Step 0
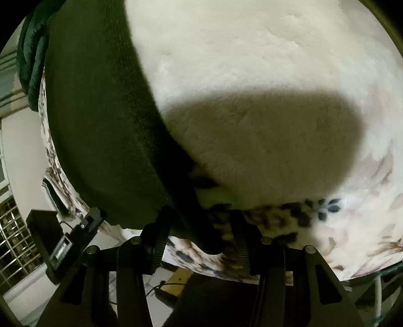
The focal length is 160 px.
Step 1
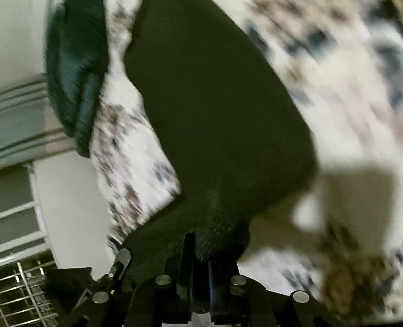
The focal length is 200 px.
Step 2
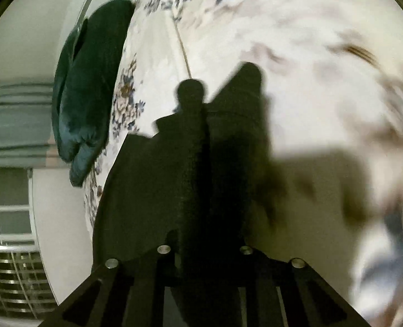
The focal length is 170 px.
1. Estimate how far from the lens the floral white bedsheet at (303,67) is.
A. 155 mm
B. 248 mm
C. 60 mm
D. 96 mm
D
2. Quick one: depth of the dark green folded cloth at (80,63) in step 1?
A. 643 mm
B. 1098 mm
A
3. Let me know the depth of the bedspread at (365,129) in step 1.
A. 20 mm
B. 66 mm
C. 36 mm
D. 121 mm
D
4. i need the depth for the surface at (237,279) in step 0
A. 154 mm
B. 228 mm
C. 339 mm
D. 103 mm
A
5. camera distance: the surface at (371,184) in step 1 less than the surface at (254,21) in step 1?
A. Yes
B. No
A
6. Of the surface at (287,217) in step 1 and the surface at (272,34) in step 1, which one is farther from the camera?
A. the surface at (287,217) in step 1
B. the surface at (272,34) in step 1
A
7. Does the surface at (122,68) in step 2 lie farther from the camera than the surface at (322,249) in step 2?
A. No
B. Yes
B
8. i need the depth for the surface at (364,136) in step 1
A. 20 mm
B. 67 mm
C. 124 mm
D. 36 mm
C
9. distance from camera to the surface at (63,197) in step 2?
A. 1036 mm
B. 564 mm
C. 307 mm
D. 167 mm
A
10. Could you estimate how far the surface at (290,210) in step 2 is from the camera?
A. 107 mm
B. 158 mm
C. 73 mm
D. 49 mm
A
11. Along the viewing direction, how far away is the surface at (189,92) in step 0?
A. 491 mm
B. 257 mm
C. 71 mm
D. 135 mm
C
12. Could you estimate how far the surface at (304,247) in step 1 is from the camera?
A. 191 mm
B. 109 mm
A
